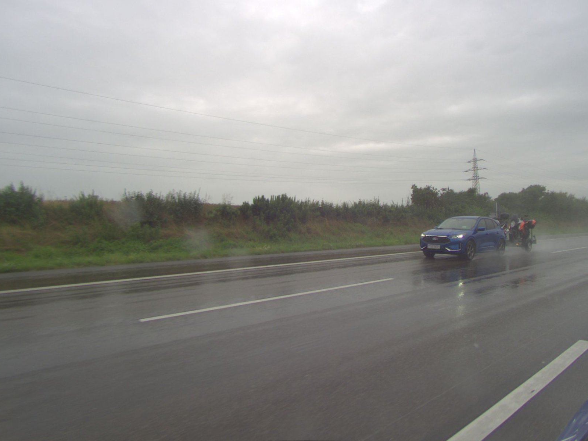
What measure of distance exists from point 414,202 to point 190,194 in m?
20.8

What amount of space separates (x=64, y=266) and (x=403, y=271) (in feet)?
33.4

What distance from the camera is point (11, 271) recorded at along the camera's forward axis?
1060 cm

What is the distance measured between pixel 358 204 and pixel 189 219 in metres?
13.5

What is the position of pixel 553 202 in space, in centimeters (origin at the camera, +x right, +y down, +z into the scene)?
(3803, -248, 5189)

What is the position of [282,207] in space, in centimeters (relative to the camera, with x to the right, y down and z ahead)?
(-70, -75, 2237)

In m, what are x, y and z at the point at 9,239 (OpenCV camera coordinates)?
(-10.30, 0.65, 13.65)

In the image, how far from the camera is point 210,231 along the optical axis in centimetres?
1860

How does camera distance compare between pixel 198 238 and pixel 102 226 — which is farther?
pixel 198 238

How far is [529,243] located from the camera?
54.6ft

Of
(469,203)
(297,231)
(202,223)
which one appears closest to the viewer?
(202,223)

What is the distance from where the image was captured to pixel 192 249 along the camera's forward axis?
52.1ft

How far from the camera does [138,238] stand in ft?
51.9

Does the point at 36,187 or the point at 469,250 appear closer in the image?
the point at 469,250

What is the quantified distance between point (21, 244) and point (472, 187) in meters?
40.2

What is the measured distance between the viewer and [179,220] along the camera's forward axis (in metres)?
18.6

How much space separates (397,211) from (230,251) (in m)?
18.3

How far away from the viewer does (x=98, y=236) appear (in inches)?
583

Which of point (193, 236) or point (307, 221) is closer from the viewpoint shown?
point (193, 236)

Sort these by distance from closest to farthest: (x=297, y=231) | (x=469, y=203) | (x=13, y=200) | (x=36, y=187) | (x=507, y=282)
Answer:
(x=507, y=282)
(x=13, y=200)
(x=36, y=187)
(x=297, y=231)
(x=469, y=203)

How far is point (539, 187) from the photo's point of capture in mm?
47512

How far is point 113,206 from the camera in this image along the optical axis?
18.5 m

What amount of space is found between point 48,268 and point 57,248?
9.38 ft
